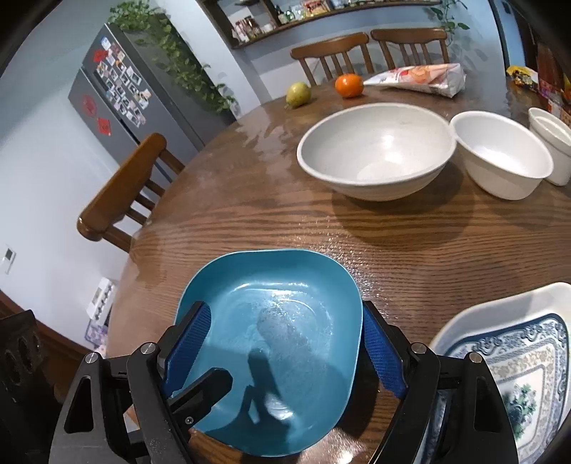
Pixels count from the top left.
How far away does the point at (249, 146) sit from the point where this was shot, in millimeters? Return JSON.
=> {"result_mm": 398}
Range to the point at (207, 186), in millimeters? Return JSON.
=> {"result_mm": 365}
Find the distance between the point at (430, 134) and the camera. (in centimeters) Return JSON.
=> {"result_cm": 15.1}
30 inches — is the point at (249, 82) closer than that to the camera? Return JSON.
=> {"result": false}
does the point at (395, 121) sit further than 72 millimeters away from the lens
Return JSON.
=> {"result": true}
